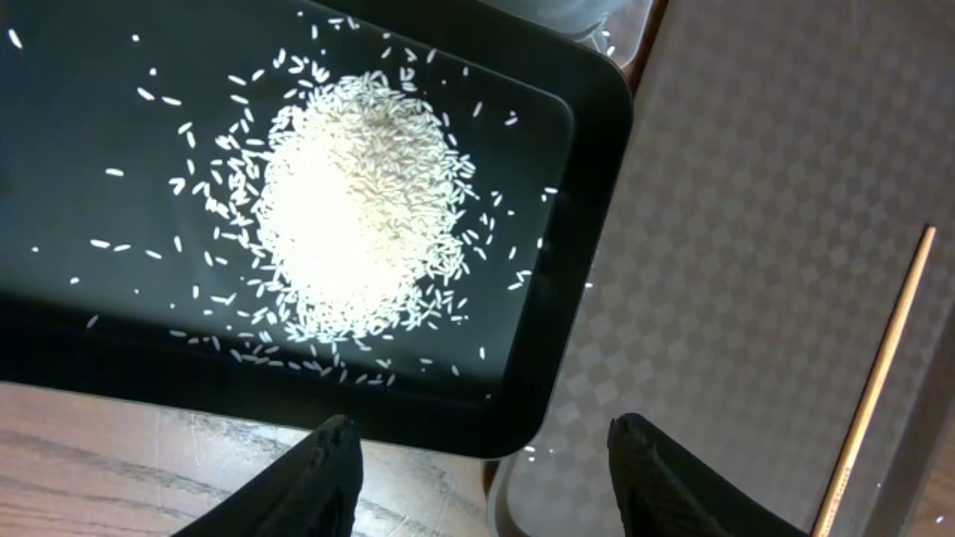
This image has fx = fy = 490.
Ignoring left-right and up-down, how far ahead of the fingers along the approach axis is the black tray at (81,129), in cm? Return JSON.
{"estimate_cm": 13.3}
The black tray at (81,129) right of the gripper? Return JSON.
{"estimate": false}
